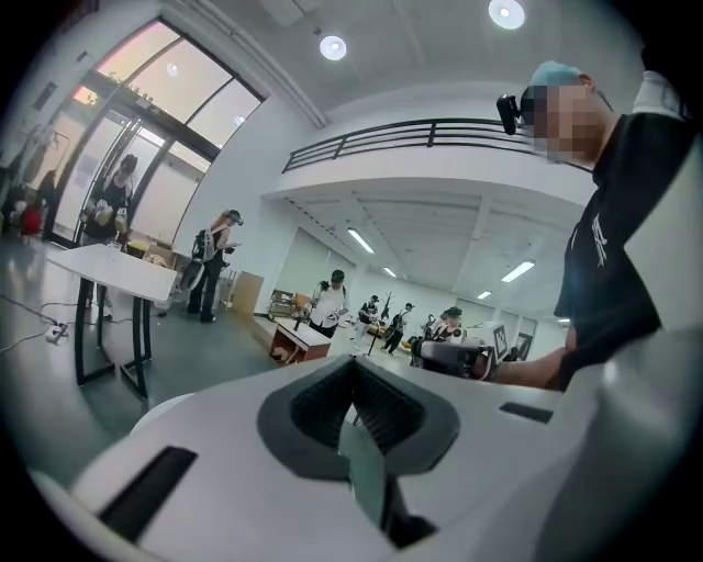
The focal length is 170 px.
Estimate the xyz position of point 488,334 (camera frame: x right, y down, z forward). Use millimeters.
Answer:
(230, 97, 225)

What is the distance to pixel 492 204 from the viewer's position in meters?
1.518

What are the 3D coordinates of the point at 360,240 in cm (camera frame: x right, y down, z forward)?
(20.9, -83.9, 374.7)

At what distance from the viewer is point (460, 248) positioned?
281.2cm

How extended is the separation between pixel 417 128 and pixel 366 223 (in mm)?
1895

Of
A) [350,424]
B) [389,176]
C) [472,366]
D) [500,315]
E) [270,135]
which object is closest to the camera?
[472,366]

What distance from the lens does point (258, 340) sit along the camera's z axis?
2.281 meters

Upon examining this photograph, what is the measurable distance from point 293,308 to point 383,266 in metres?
2.948

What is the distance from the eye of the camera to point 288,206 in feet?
12.211

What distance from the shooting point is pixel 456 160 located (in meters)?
1.286

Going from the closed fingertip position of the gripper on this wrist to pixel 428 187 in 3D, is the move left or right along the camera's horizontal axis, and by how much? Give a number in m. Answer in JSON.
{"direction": "right", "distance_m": 0.791}

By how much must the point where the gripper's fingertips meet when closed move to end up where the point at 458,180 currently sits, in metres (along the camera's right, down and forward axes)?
(0.978, -0.949, 1.134)

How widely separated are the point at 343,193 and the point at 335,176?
518mm

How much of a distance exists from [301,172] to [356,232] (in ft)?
5.059

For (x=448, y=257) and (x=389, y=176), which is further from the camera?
(x=448, y=257)

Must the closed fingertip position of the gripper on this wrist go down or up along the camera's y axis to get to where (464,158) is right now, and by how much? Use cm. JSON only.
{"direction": "up", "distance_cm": 124.4}

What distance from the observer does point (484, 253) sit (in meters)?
2.516

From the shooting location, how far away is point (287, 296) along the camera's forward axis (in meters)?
4.307

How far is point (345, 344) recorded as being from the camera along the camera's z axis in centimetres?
427.1

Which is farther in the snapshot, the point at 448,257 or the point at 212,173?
the point at 448,257

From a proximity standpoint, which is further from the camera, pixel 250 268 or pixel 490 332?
pixel 250 268

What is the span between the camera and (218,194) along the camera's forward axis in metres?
2.392

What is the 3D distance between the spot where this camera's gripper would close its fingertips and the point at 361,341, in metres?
5.061

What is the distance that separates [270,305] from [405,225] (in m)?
3.691

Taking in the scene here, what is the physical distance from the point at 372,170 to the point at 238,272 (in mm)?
3212

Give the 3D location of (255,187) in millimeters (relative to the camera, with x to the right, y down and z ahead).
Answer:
(-2012, -1887, 2922)

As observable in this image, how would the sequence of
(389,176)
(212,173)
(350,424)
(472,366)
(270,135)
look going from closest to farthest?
1. (472,366)
2. (350,424)
3. (389,176)
4. (212,173)
5. (270,135)
